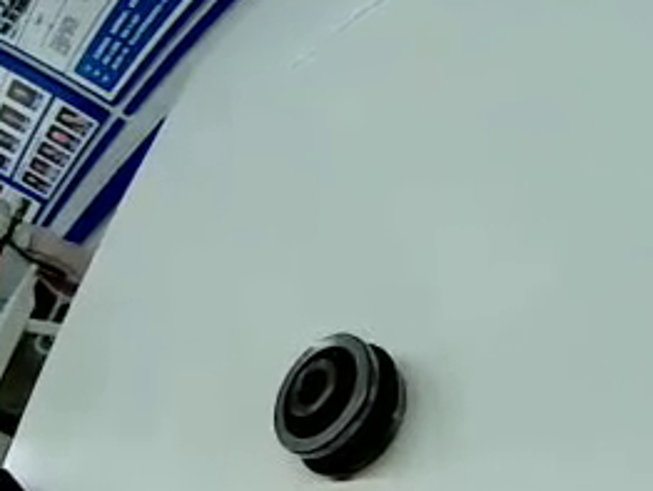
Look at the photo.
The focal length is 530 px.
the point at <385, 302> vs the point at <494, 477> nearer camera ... point at <494, 477>
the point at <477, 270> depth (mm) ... 167
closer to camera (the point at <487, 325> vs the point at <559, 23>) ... point at <487, 325>
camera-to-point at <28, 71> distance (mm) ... 2416
